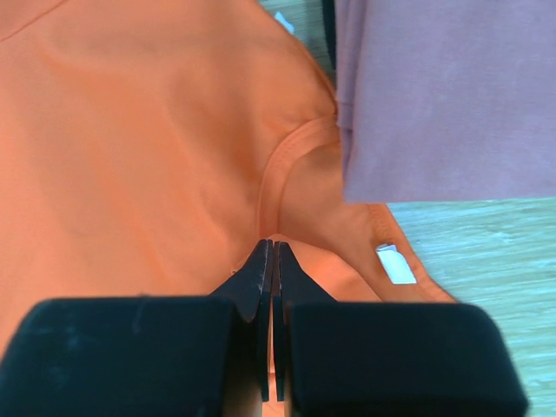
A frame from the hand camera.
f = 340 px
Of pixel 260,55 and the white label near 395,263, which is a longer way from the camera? The white label near 395,263.
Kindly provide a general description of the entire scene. A large piece of orange fabric, which appears to be a garment, covers much of the view, with a small white tag near its right edge. A purple cloth lies at the upper right, partly over the orange fabric, on a pale surface with a wood grain. The dark jaws of a gripper extend into view from the bottom.
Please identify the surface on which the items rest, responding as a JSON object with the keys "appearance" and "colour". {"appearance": "flat surface with a wood-grain look", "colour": "pale greenish grey"}
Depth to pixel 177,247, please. Approx. 21.1 cm.
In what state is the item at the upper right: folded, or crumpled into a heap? The item at the upper right appears to be neatly folded.
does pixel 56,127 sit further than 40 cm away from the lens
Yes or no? No.
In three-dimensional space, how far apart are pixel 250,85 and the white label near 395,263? Approx. 13.4 cm.
